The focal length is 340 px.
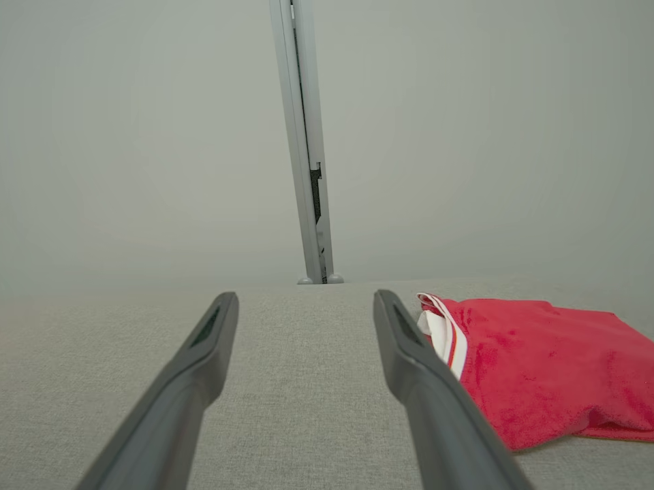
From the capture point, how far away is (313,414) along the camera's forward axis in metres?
0.257

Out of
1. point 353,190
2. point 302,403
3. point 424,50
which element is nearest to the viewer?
point 302,403

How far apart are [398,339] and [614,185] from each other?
0.811 metres

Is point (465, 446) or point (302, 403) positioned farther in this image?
point (302, 403)

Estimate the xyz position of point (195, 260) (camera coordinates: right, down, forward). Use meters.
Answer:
(-0.317, 0.037, 0.786)

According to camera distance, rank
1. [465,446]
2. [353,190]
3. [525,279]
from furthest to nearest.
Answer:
1. [353,190]
2. [525,279]
3. [465,446]

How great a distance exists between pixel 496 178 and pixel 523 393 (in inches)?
21.69

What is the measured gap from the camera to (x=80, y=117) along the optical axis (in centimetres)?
67.9

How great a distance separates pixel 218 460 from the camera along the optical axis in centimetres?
22.4

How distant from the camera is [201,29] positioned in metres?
0.623

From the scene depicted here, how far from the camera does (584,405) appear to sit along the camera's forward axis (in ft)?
0.737

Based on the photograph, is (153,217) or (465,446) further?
(153,217)

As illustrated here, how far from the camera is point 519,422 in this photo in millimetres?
219

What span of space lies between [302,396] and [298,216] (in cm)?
50.6

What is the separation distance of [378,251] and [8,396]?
659 mm

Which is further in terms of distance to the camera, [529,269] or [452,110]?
[529,269]

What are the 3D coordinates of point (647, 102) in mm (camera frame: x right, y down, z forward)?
(565, -252, 628)

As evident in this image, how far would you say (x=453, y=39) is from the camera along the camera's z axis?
620 millimetres

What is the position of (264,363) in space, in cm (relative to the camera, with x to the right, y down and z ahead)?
(-6.1, 11.6, 31.7)

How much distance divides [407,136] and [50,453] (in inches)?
27.31

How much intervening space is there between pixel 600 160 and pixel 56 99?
1.081 meters

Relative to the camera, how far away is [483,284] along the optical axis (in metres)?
0.472

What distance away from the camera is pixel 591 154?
66.7 cm
